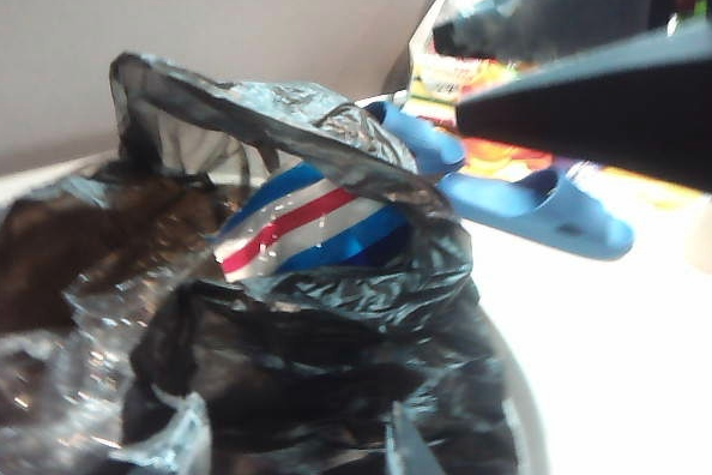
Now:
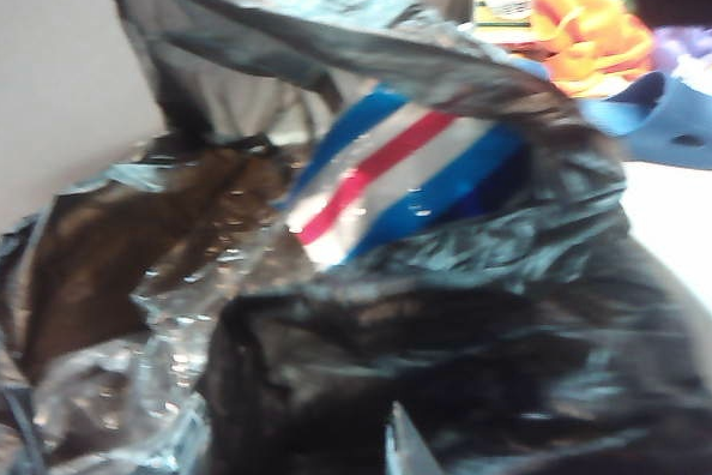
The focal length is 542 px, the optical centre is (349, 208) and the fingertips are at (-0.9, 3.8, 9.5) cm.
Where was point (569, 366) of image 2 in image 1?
[406, 390]
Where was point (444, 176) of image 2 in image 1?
[343, 237]
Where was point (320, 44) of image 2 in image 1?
[267, 130]
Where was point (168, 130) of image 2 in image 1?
[122, 157]
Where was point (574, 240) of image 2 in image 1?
[425, 302]
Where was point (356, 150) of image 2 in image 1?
[279, 206]
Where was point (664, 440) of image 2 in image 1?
[457, 451]
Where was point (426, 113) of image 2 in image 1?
[337, 188]
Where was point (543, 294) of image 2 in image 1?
[398, 337]
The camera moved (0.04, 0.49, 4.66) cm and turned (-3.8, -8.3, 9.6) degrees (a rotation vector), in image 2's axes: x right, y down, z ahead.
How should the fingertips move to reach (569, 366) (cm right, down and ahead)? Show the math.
Same point in image 1: (406, 390)
Lens distortion: small
Without the rotation = (406, 390) rotated by (3.8, 8.3, -9.6) degrees = (512, 337)
Shift in x = 512 - 569 = -57 px
Pixels from centre = 512 - 349 = 163 px
Depth = (focal length * move right - pixels from centre * move ahead) / shift = (542 * 0.04 - 163 * 4.66) / (-57) = (21.68 - 759.58) / (-57) = -737.9 / (-57) = 12.9 cm
Right of the camera = (x - centre x) * depth / focal length = (569 - 349) * 12.9 / 542 = 5.2 cm
Down from the camera = (y - centre y) * depth / focal length = (366 - 208) * 12.9 / 542 = 3.8 cm
From the fingertips = (right, down, depth) - fingertips = (5.2, 3.8, 12.9) - (-0.9, 3.8, 9.5) = (6.1, 0.0, 3.4) cm
Between the fingers? no
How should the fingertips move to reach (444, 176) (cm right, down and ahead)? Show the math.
Same point in image 1: (343, 237)
Lens distortion: small
Without the rotation = (343, 237) rotated by (3.8, 8.3, -9.6) degrees = (424, 195)
Shift in x = 424 - 444 = -20 px
Pixels from centre = 424 - 349 = 75 px
Depth = (focal length * move right - pixels from centre * move ahead) / shift = (542 * 0.04 - 75 * 4.66) / (-20) = (21.68 - 349.5) / (-20) = -327.82 / (-20) = 16.4 cm
Right of the camera = (x - centre x) * depth / focal length = (444 - 349) * 16.4 / 542 = 2.9 cm
Down from the camera = (y - centre y) * depth / focal length = (176 - 208) * 16.4 / 542 = -1.0 cm
From the fingertips = (right, down, depth) - fingertips = (2.9, -1.0, 16.4) - (-0.9, 3.8, 9.5) = (3.8, -4.8, 6.9) cm
Between the fingers? no
